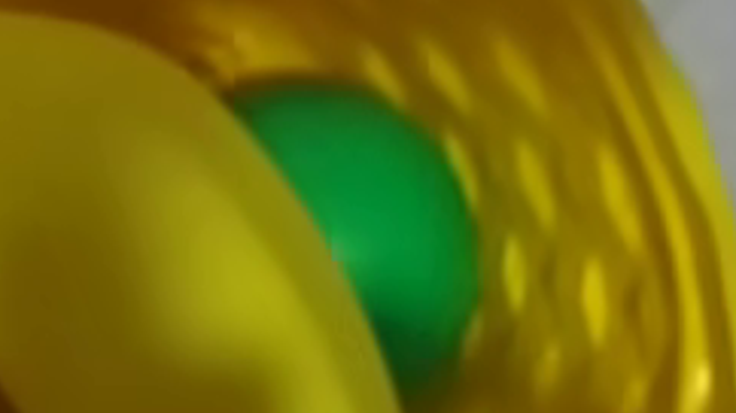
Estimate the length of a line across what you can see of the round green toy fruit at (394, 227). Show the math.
Real size ≈ 5.4 cm
Opposite edges: (309, 83), (461, 339)
Apparent size = √((461 − 309)² + (339 − 83)²) = 298 px
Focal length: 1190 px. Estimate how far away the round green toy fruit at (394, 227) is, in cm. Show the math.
Depth = focal length × real size ÷ apparent size = 1190 × 5.4 ÷ 298 = 21.6 cm
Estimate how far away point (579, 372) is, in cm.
20.5
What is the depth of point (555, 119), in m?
0.184
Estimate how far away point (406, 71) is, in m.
0.207
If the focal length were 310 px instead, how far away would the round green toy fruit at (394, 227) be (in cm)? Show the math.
Depth = focal length × real size ÷ apparent size = 310 × 5.4 ÷ 298 = 5.6 cm
